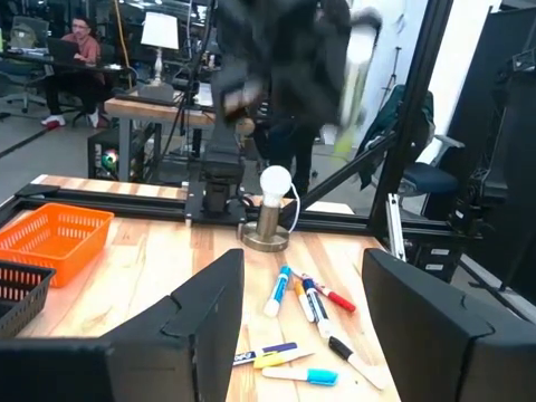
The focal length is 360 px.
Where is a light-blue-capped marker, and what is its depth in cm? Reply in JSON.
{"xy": [319, 377], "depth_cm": 41.1}
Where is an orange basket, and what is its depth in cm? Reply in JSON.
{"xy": [56, 239], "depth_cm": 59.1}
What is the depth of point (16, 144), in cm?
340.3
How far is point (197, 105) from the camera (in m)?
1.96
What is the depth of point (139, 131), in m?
2.38
